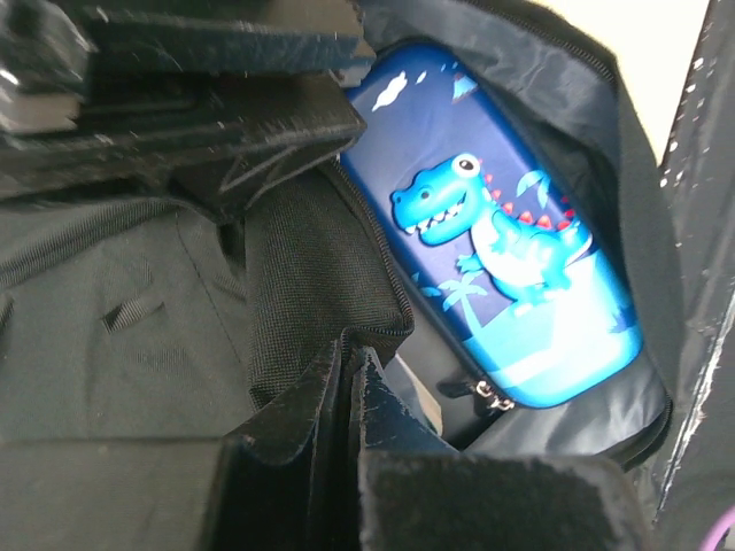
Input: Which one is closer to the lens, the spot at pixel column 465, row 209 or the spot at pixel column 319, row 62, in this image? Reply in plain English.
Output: For the spot at pixel column 465, row 209 versus the spot at pixel column 319, row 62, closer to the camera is the spot at pixel column 319, row 62.
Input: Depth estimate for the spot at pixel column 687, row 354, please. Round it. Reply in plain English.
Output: From the lens, the spot at pixel column 687, row 354 is about 0.29 meters away.
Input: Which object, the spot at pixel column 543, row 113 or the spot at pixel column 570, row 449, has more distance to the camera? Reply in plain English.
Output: Between the spot at pixel column 543, row 113 and the spot at pixel column 570, row 449, the greater distance from the camera belongs to the spot at pixel column 570, row 449.
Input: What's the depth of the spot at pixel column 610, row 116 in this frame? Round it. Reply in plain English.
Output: The depth of the spot at pixel column 610, row 116 is 0.20 meters.
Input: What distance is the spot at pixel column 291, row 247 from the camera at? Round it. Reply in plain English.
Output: The spot at pixel column 291, row 247 lies at roughly 0.16 meters from the camera.
